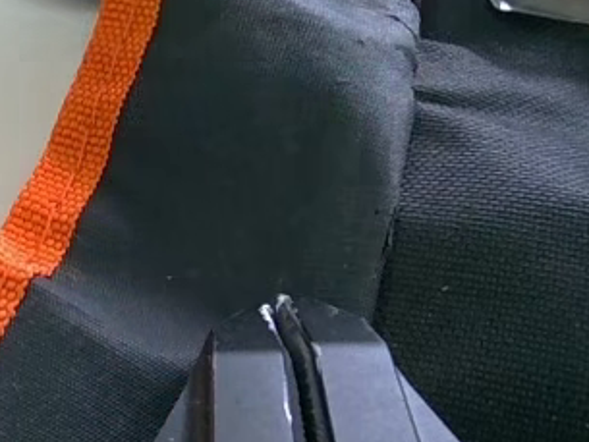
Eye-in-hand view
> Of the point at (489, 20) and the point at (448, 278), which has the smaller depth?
point at (448, 278)
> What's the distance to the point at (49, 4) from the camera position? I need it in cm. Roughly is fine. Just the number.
16
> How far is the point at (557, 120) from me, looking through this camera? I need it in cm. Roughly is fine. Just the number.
13
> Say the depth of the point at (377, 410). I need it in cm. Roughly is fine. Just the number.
7
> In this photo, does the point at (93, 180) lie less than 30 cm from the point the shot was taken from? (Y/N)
Y
